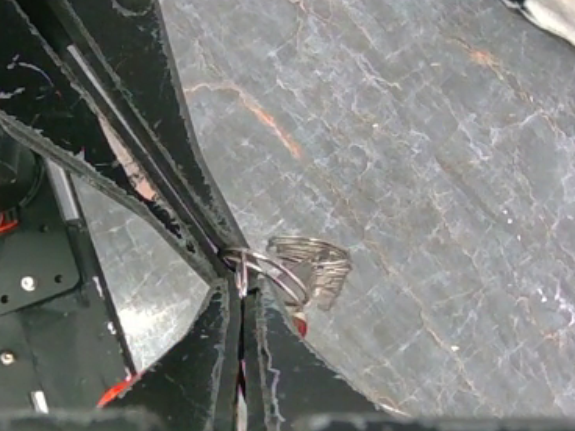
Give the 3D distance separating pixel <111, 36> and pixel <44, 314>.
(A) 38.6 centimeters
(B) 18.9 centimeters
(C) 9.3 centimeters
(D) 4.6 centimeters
(A) 38.6 centimeters
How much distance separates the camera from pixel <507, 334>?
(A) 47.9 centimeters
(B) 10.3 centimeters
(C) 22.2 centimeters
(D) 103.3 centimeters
(A) 47.9 centimeters
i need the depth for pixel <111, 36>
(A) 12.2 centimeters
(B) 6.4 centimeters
(A) 12.2 centimeters
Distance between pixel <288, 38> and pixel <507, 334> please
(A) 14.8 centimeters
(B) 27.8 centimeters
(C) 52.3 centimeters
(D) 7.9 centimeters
(B) 27.8 centimeters
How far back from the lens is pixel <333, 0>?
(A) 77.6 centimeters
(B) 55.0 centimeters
(B) 55.0 centimeters
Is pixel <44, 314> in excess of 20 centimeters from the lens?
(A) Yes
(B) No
(A) Yes
